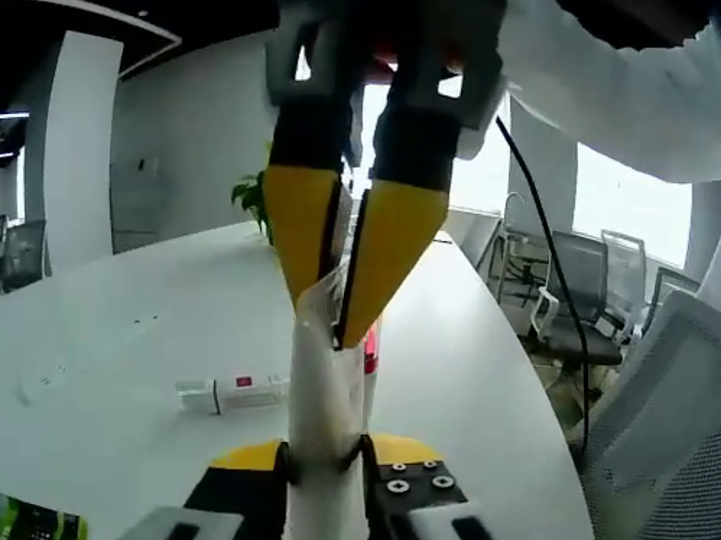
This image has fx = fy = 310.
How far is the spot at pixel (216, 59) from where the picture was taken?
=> 227.5 cm
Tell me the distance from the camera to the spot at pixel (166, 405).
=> 23.7 cm
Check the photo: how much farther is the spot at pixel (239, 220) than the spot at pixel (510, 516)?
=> 245.2 cm
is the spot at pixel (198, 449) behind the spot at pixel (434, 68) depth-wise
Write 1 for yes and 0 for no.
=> 1
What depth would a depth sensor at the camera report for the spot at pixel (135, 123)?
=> 253.3 cm
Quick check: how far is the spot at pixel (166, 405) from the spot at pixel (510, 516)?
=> 33.1 cm
